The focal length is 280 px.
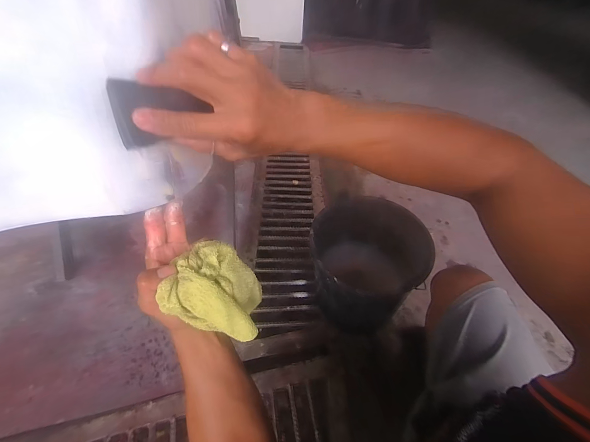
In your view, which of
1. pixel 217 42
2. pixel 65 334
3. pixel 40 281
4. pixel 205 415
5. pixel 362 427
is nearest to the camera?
pixel 217 42

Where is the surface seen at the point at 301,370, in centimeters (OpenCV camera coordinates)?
(1.8, 42.1, 79.8)

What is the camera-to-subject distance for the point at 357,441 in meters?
0.722

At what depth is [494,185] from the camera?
0.260m

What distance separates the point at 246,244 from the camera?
1.040 meters

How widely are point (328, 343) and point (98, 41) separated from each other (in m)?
0.843

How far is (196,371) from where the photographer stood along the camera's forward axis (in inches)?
13.26

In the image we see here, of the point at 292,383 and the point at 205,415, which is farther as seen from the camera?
the point at 292,383

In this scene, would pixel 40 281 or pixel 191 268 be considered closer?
pixel 191 268

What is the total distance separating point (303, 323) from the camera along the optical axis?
33.90 inches

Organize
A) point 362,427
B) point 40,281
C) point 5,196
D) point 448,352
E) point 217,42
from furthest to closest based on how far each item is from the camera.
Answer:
point 40,281, point 362,427, point 448,352, point 5,196, point 217,42

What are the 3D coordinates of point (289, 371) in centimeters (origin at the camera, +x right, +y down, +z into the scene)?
(-1.6, 42.4, 79.6)

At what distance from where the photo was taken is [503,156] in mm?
259

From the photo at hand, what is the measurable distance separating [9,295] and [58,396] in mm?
388

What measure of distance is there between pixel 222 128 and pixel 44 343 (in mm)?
970

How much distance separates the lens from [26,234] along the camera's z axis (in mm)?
976

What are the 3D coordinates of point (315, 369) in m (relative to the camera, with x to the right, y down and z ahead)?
(0.059, 0.418, 0.798)

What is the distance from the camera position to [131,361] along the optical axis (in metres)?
0.777

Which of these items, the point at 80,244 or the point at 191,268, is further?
the point at 80,244

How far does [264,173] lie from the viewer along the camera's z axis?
1.351 metres

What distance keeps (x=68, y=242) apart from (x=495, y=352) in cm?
117.5

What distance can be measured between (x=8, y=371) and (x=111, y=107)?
93.8 cm

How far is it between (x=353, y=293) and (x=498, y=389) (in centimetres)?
29.0
